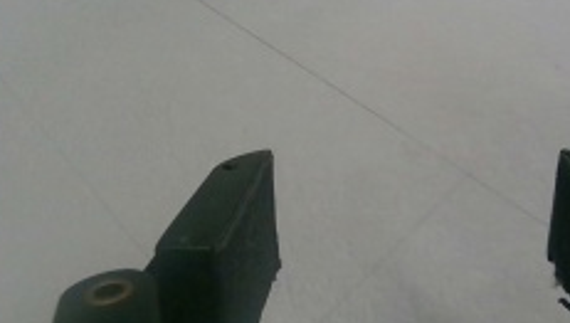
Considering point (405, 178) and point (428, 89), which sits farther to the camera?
point (428, 89)

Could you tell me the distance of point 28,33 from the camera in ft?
0.939

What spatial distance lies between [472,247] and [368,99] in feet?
0.239

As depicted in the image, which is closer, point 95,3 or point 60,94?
point 60,94

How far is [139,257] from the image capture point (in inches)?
7.33

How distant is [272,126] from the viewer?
207 mm

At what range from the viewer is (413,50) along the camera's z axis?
0.214 m

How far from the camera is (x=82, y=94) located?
246 mm

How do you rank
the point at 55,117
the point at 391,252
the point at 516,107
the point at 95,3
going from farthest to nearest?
the point at 95,3
the point at 55,117
the point at 516,107
the point at 391,252

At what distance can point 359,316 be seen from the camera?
15.4 cm

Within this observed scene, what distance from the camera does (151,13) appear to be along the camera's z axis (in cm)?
27.3

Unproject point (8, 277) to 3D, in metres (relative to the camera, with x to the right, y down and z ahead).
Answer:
(-0.091, 0.039, 0.195)

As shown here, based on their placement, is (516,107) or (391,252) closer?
(391,252)

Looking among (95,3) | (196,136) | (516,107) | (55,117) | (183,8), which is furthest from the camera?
(95,3)

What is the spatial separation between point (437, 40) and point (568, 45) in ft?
0.168

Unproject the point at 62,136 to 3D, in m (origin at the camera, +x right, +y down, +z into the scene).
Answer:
(-0.088, -0.010, 0.233)

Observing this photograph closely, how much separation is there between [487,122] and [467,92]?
16 millimetres

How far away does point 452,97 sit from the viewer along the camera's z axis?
19.4 centimetres

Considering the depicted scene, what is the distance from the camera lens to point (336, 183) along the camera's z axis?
0.184 metres

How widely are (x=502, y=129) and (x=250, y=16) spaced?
0.130 meters

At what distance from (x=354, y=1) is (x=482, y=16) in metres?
0.059

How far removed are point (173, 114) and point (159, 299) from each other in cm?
15.7

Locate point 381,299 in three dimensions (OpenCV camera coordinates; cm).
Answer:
(2.8, 4.0, 15.5)
